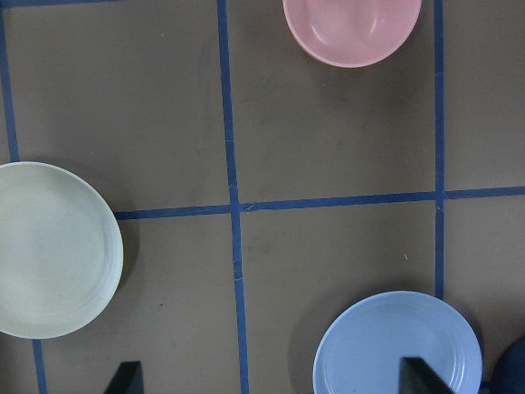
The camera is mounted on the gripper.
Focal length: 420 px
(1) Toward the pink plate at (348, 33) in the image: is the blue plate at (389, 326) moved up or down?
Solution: up
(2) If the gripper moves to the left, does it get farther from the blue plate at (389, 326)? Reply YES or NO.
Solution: YES
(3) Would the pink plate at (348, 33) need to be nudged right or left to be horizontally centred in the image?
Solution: left
